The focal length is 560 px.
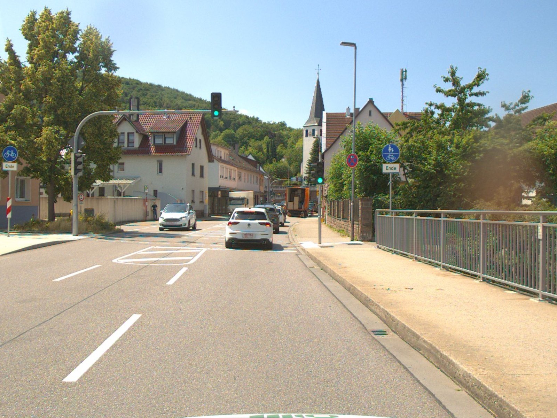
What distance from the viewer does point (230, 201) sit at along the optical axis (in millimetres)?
68992

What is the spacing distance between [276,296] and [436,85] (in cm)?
1860

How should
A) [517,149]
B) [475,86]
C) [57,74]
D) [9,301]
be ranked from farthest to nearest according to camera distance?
[57,74] → [475,86] → [517,149] → [9,301]

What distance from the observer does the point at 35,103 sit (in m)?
29.1

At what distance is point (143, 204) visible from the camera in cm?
5033

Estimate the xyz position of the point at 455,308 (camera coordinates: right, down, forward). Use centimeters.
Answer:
(249, 133, 801)

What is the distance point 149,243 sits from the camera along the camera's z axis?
21.9 meters

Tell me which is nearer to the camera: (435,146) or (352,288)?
(352,288)

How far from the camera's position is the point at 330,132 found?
259ft

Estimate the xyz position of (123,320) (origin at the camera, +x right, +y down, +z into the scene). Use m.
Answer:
(-2.05, 1.41, 7.39)

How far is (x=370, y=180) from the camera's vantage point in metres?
25.3

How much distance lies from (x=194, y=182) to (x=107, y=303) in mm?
56681

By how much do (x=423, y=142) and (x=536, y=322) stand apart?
17488mm

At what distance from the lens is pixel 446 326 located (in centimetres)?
677

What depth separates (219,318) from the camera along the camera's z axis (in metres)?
7.76

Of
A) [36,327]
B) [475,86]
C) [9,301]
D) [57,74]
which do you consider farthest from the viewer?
[57,74]

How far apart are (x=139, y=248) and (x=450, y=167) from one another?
12788mm

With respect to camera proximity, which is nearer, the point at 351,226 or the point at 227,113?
the point at 227,113

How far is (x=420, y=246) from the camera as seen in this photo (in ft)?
49.3

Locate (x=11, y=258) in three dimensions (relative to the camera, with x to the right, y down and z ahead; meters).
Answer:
(-7.16, 1.26, 14.89)

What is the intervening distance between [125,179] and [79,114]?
111ft

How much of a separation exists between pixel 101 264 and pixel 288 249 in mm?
8551

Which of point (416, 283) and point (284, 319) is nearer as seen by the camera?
point (284, 319)
